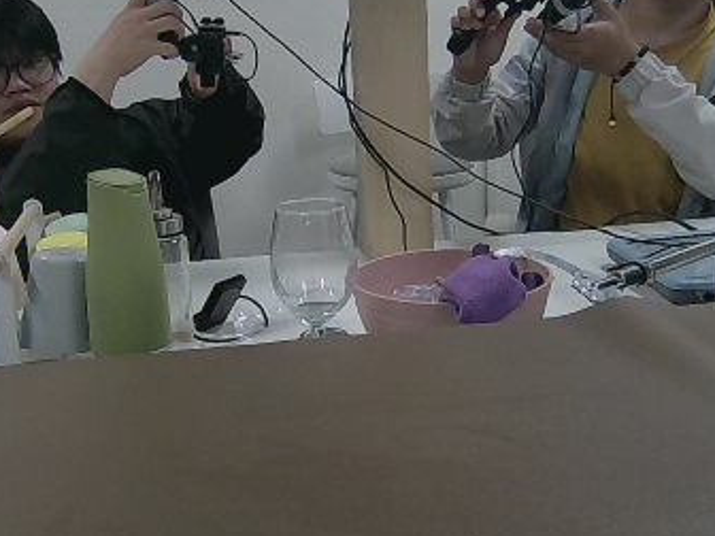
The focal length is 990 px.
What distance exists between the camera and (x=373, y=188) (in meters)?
1.383

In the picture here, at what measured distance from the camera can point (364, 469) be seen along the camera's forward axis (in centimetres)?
57.4

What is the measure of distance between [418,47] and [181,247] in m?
0.531

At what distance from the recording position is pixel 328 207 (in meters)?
0.857

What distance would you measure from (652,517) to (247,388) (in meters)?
0.293

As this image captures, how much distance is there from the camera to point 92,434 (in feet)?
2.067

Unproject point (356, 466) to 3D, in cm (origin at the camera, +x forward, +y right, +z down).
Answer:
(57.7, -0.1, 11.5)

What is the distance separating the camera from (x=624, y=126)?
172.2cm

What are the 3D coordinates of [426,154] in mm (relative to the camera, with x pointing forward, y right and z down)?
(1383, 96, -159)

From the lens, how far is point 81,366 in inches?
29.50

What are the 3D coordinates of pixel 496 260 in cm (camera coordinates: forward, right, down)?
(90.6, 12.6, -0.7)

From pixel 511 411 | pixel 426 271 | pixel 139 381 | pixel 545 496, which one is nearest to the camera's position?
pixel 545 496

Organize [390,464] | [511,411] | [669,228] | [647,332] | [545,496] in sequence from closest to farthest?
[545,496] → [390,464] → [511,411] → [647,332] → [669,228]

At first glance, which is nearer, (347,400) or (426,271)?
(347,400)

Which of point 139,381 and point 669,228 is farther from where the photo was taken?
point 669,228

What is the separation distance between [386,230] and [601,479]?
0.864 m

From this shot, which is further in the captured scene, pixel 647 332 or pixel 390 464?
pixel 647 332

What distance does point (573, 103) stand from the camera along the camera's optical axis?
1.772m

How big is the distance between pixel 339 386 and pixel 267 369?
66 millimetres

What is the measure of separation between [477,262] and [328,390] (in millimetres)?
276

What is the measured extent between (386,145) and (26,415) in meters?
0.798

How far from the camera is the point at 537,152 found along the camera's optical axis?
6.050 feet

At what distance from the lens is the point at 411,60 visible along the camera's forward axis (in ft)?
4.428
